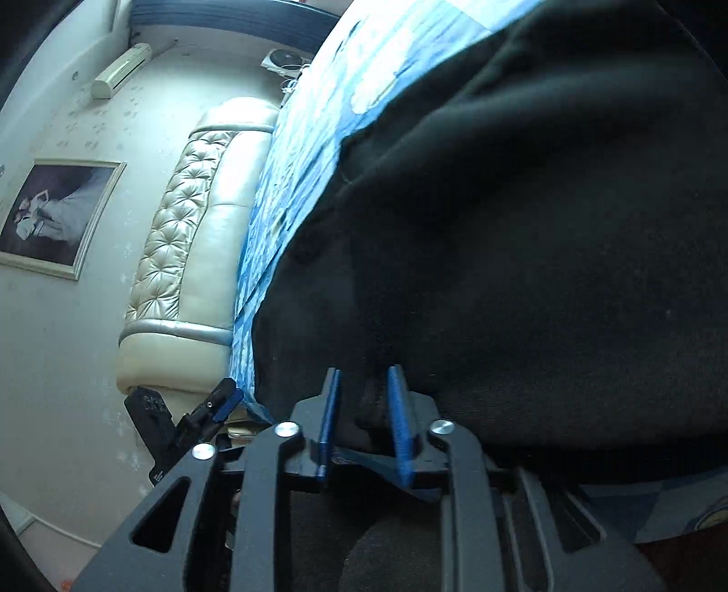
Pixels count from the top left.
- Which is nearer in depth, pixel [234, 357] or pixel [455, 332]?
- pixel [455, 332]
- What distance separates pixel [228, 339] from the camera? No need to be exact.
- 1007 mm
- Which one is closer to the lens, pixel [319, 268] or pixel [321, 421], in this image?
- pixel [321, 421]
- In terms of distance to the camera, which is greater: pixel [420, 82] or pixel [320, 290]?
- pixel [320, 290]
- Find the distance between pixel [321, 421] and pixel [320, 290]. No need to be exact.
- 131 mm
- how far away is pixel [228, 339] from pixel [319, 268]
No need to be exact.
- 952 mm
